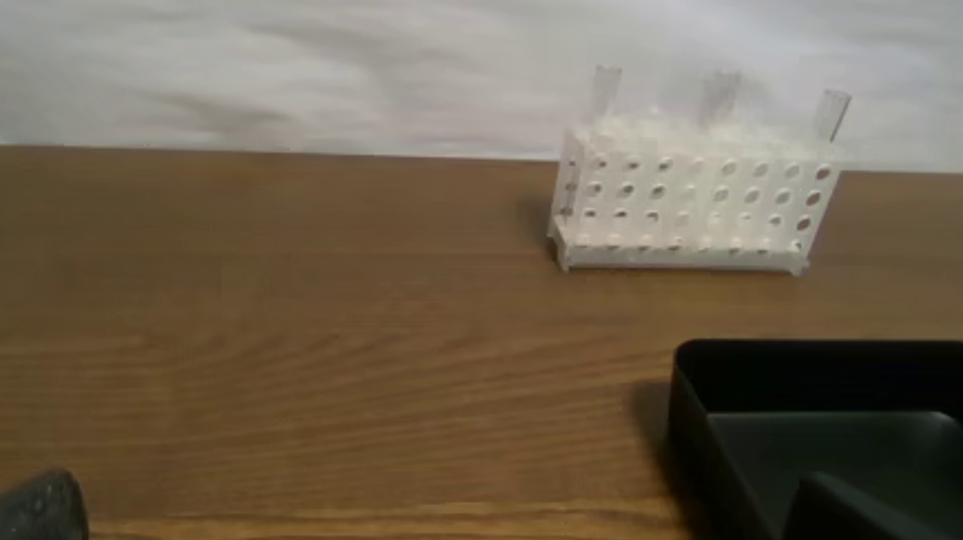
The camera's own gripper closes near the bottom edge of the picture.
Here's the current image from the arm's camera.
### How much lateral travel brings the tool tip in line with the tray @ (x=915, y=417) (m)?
Right by 0.25 m.

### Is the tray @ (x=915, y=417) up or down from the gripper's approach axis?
Down.

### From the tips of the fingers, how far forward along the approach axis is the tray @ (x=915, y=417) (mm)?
Approximately 237 mm.

